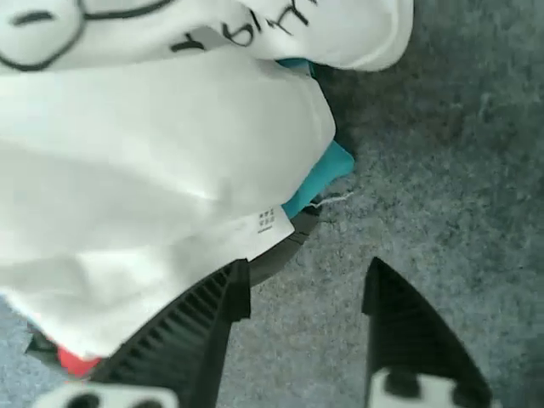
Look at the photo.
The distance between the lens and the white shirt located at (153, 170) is 4.4 inches.
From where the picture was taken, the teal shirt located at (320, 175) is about 7.7 inches away.
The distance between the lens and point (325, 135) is 6.9 inches.
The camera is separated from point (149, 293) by 5.3 inches.
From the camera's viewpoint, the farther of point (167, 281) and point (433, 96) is point (433, 96).
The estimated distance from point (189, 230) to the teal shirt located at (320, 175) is 3.7 inches.
